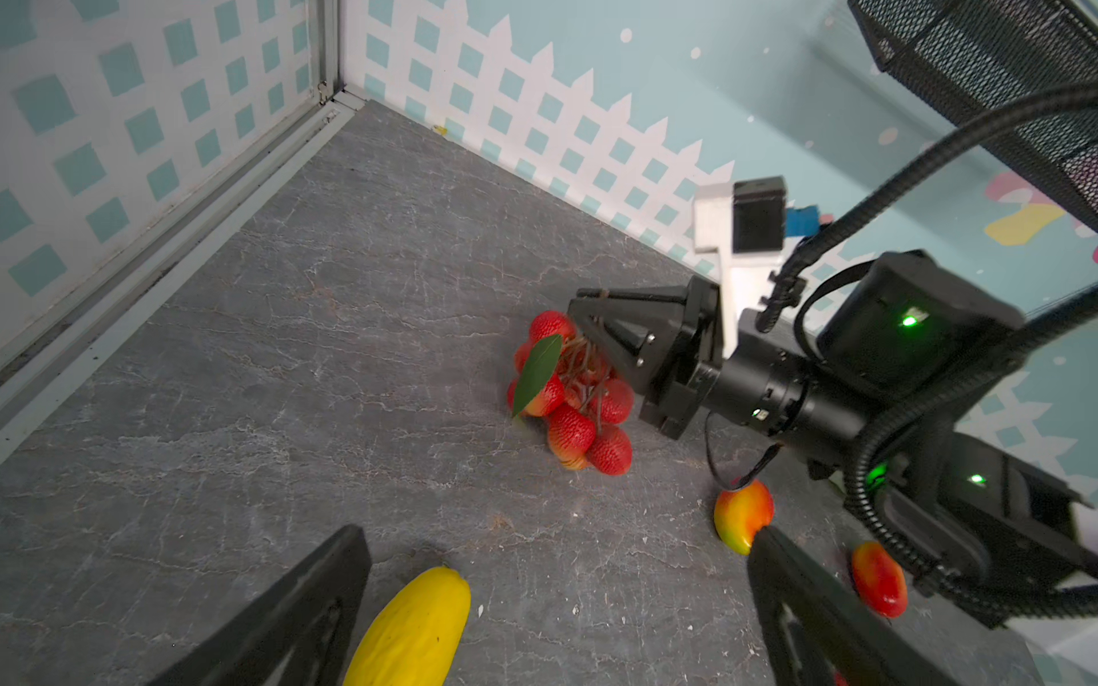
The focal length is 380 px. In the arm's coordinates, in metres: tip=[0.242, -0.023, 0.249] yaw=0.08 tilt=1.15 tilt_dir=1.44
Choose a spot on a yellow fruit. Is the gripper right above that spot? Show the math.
Yellow fruit: at (406, 651)
Where the gripper would land: (418, 605)
Gap right in the image ≈ -0.004 m
Gap up in the image ≈ -0.021 m
Image right, in the arm's axes = (cos(yaw), sin(yaw)) = (cos(0.08), sin(0.08)) = (0.997, 0.080)
Image up, in the arm's axes = (-sin(yaw), cos(yaw)) = (-0.080, 0.997)
Move = gap right * image right + gap up * image up = -0.004 * (0.997, 0.080) + (-0.021) * (-0.080, 0.997) = (-0.002, -0.021) m
Target = tip + move = (0.242, -0.023) + (-0.002, -0.021) = (0.240, -0.044) m
Distance to move = sqrt((-0.002)^2 + (-0.021)^2) = 0.021 m
Lined up (within 0.02 m)? 0.021 >= 0.02, so no
